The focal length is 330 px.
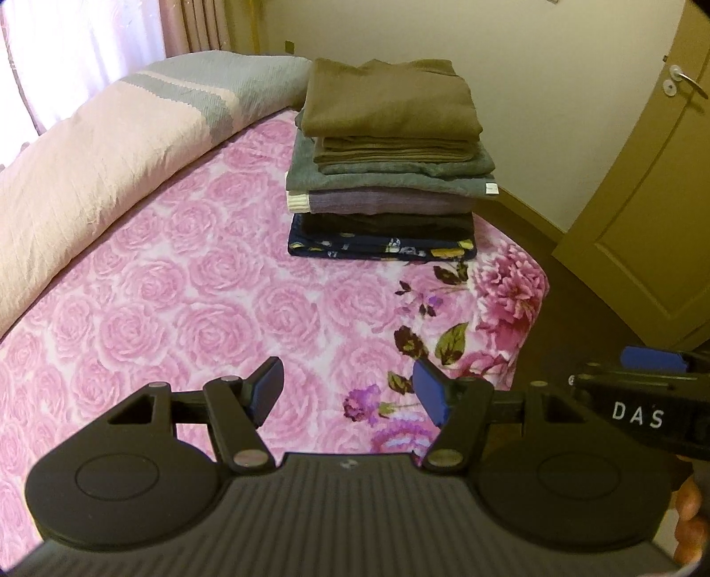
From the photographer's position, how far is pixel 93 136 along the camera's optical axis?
65.5 cm

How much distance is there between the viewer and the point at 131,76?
2.767 feet

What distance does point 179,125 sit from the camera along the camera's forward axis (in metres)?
0.642

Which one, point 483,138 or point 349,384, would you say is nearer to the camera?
point 349,384

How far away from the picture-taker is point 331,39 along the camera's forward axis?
145.0 cm

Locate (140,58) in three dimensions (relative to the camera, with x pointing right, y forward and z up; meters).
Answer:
(-1.088, 1.174, 1.178)

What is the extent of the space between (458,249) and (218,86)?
0.722 meters

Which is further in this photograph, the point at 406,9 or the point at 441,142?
the point at 406,9

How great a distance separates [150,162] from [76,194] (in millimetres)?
204

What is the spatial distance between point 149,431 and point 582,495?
0.303 feet

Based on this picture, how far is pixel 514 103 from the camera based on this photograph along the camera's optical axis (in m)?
1.107

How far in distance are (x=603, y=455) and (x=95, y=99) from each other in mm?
1392

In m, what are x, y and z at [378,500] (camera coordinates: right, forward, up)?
(0.005, 0.049, -0.038)

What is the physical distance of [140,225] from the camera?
24.52 inches

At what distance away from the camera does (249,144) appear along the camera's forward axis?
748mm

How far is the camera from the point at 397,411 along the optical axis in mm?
440

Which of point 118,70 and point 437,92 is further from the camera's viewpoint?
point 118,70
